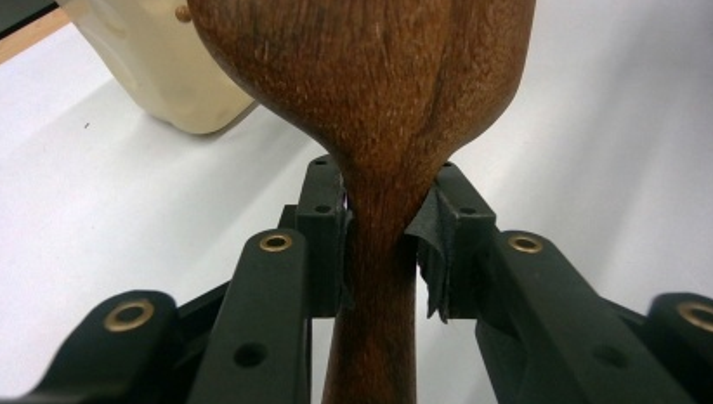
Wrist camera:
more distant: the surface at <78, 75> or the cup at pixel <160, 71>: The surface at <78, 75>
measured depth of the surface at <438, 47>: 7.5 centimetres
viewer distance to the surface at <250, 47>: 7.6 centimetres
